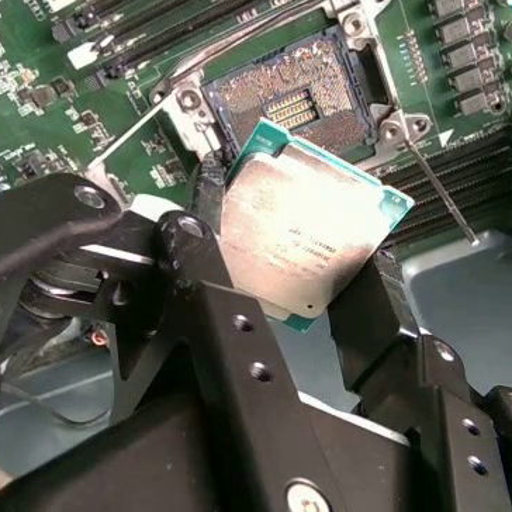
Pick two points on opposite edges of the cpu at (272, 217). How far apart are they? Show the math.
True size ≈ 4.1 cm
Edges: (223, 190), (360, 266)
Size in pixels = √((360 - 223)² + (266 - 190)²) = 157 px
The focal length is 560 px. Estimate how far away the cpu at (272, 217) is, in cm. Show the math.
Depth = focal length · true size / size in pixels = 560 · 4.1 / 157 = 14.6 cm
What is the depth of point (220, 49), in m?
0.22
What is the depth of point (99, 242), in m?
0.11
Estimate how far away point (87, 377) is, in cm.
31.4
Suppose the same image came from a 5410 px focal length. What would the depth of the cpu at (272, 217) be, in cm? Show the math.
Depth = focal length · true size / size in pixels = 5410 · 4.1 / 157 = 141.3 cm
